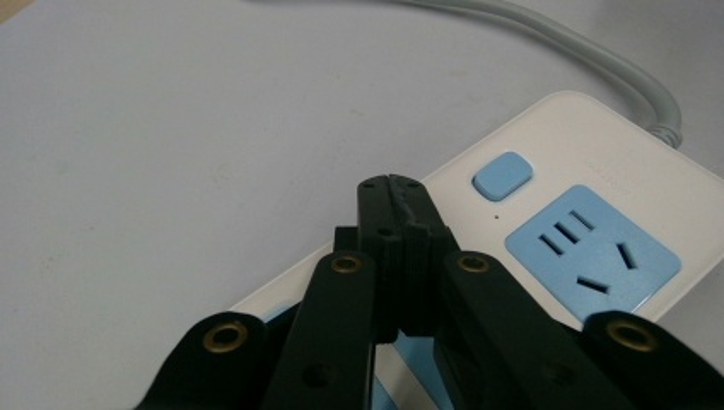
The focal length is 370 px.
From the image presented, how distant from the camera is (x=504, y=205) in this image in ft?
0.350

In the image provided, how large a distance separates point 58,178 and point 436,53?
0.189m

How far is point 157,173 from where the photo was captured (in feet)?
0.541

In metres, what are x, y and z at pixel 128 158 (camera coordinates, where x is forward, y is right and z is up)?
(0.171, -0.108, 0.022)

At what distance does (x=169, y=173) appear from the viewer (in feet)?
0.539

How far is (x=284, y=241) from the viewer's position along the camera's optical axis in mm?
142

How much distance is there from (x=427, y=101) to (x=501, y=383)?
137 mm

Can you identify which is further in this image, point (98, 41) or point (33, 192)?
point (98, 41)

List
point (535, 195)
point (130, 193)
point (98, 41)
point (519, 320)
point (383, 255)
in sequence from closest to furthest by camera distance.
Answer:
1. point (519, 320)
2. point (383, 255)
3. point (535, 195)
4. point (130, 193)
5. point (98, 41)

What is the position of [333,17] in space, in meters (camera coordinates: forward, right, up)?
(0.205, -0.015, 0.104)

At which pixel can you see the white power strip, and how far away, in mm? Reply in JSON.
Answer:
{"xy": [589, 163], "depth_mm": 112}

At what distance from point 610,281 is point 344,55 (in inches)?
6.03

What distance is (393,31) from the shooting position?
0.639 feet

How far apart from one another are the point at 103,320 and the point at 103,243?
3.3 cm

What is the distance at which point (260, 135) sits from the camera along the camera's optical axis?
6.59 inches

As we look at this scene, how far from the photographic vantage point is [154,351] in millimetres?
129

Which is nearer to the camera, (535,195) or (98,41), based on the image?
(535,195)

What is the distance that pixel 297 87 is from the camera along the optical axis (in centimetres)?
18.0
